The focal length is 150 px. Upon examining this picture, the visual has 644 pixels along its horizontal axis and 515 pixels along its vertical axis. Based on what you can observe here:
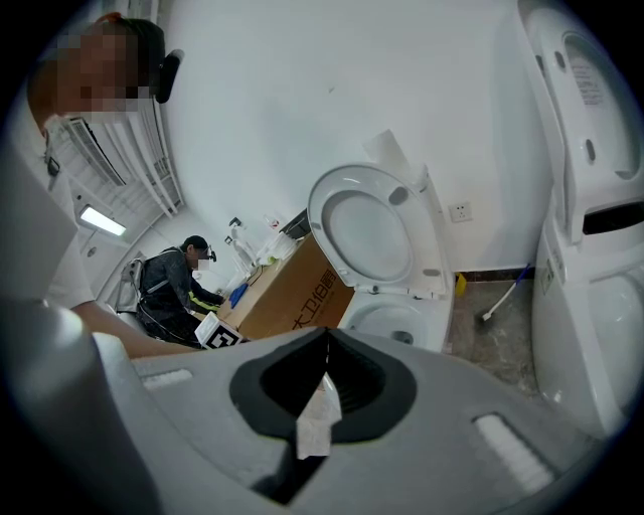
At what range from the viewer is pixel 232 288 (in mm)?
2820

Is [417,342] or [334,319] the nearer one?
[417,342]

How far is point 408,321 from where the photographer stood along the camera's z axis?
490 millimetres

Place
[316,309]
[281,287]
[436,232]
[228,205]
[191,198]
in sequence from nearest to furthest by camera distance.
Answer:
[436,232] < [281,287] < [316,309] < [228,205] < [191,198]

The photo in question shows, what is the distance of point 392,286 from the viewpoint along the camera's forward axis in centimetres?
46.7

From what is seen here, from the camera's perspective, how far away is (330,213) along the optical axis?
0.42 m

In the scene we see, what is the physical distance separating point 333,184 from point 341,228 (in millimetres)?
138

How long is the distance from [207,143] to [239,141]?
1.620 feet

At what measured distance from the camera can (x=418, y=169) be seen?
0.900 feet

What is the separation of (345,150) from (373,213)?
1.231ft

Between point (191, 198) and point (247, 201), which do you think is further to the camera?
point (191, 198)

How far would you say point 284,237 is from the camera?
0.71 metres

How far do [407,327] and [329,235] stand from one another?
0.46m

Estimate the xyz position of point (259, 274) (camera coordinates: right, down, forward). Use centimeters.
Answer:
(-39.9, 12.5, 87.0)

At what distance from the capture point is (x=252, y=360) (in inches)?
2.32

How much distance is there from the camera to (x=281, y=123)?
556 mm

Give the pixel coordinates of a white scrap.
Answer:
(320, 416)

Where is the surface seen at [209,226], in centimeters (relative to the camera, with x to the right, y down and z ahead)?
(-235.8, -54.4, 265.0)
